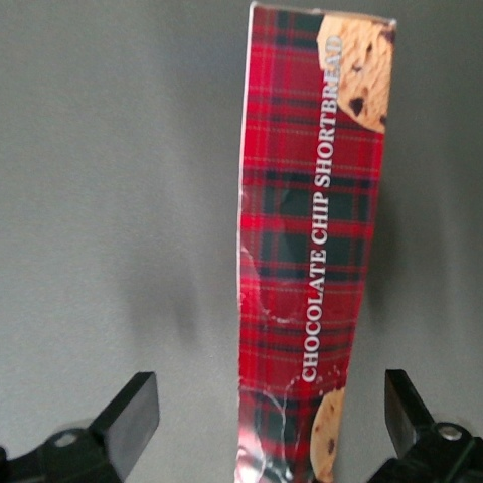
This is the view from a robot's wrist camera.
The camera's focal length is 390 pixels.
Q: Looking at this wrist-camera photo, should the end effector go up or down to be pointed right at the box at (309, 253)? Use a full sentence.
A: In image space, the end effector points at the box at (309, 253) after moving up.
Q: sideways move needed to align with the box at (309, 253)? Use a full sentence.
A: For the fingers to line up with the box at (309, 253), the hand should shift 1.5 cm to the right.
